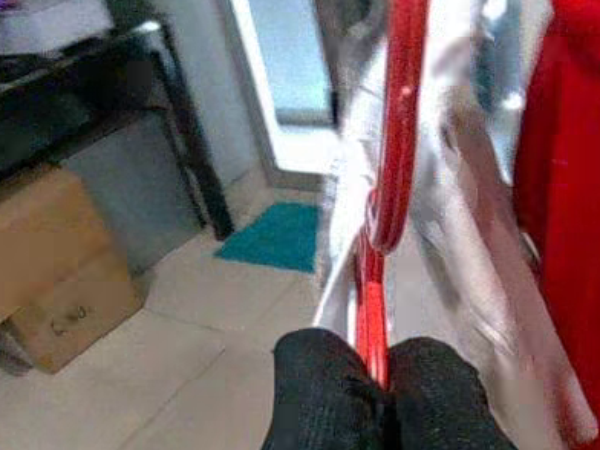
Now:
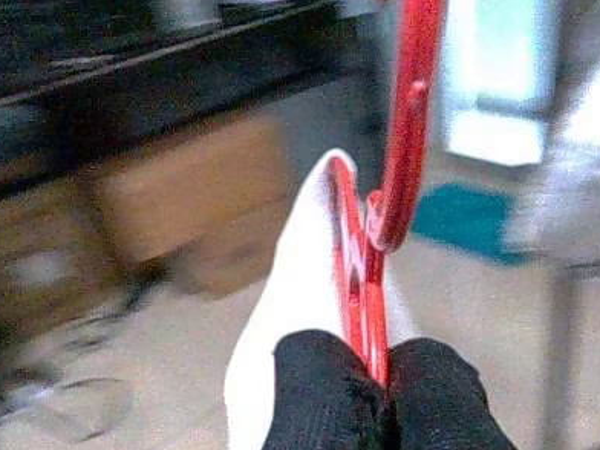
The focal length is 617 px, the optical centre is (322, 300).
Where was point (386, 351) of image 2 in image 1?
on the gripper
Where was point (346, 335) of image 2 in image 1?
moved
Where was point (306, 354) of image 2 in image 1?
on the gripper
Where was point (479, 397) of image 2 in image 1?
on the gripper
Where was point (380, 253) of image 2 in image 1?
on the gripper
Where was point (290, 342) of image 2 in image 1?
on the gripper
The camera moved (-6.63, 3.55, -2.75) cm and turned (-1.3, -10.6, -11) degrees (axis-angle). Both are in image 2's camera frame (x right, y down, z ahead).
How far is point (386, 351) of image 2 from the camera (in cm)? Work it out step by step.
In image 1: it moves with the camera, so can't triangulate
Estimated depth ~ 9.6 cm
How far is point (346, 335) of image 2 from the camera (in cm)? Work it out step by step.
In image 1: it moved, so can't triangulate
Estimated depth ~ 10.6 cm
